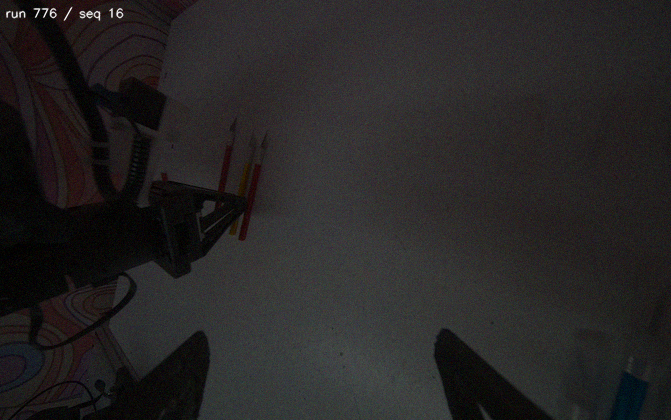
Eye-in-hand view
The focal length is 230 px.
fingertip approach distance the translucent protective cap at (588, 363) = 2 centimetres
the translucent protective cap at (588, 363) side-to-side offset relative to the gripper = right: 14 centimetres
